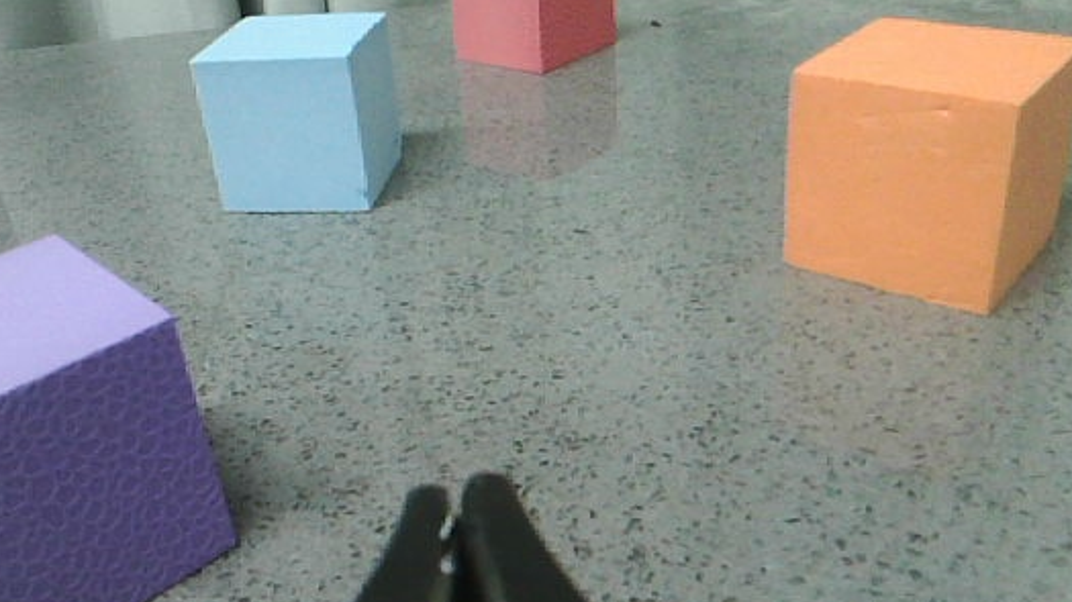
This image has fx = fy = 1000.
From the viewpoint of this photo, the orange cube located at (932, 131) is 26 cm away.
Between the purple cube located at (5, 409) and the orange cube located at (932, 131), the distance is 23 cm.
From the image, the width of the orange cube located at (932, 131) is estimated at 8 cm.
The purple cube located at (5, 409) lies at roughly 18 cm from the camera.
